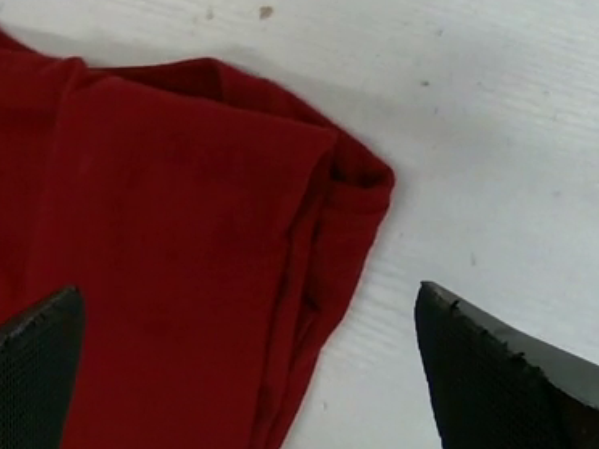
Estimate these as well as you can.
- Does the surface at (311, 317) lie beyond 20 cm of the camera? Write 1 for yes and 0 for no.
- 1
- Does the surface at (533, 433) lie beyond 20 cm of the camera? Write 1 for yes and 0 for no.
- 0
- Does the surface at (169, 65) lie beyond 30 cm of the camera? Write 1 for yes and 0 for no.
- 0
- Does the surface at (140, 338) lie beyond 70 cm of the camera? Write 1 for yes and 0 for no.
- 0
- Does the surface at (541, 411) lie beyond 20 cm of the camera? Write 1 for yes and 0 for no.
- 0
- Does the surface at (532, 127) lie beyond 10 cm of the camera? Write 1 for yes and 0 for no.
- 1
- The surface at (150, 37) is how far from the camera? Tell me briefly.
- Depth: 26.6 cm.
